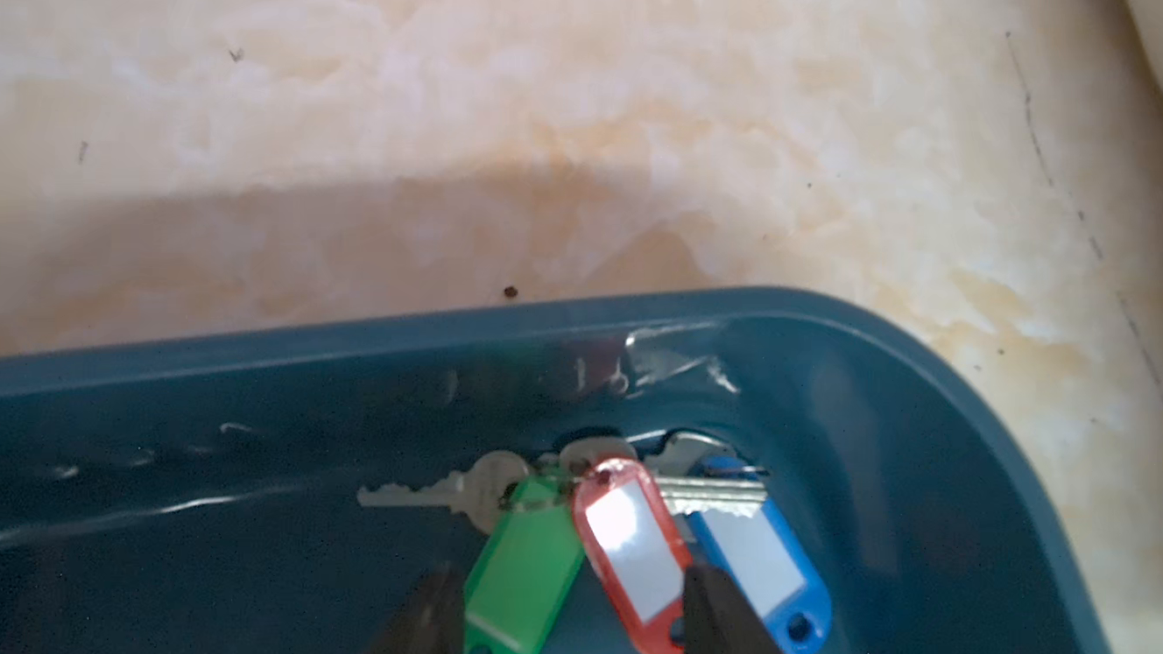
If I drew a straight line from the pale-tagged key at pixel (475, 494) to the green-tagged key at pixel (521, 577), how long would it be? I get 21 millimeters.
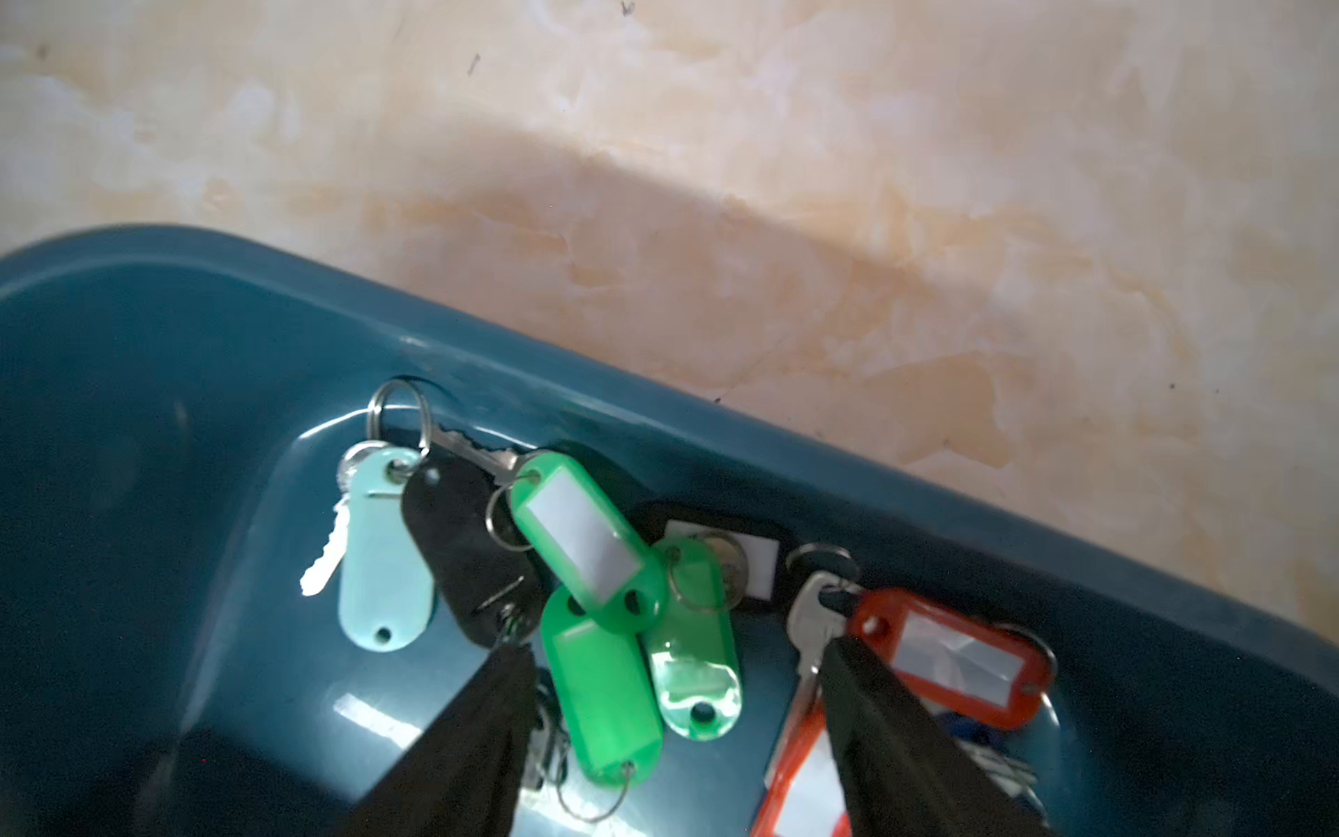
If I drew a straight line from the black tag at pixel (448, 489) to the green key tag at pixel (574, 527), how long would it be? I get 35 millimeters.
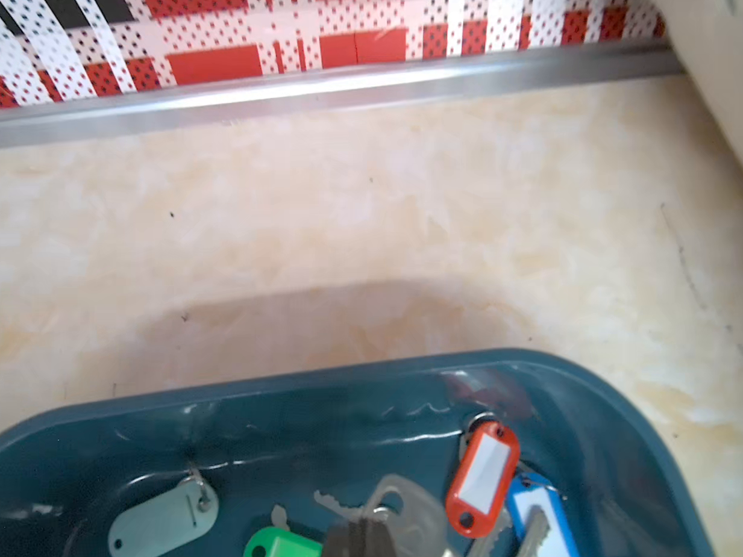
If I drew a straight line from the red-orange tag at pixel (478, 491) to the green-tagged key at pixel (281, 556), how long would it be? I get 89 millimeters.
